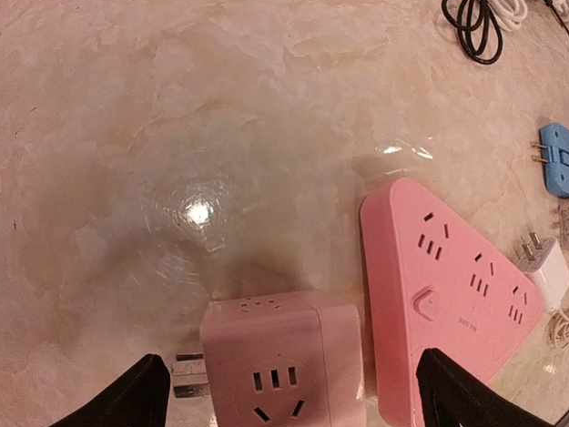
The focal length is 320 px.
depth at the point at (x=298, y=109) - 18.1cm
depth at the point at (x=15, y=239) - 14.3cm
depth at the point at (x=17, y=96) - 15.1cm
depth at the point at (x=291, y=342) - 10.8cm
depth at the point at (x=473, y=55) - 20.8cm
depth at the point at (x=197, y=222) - 16.4cm
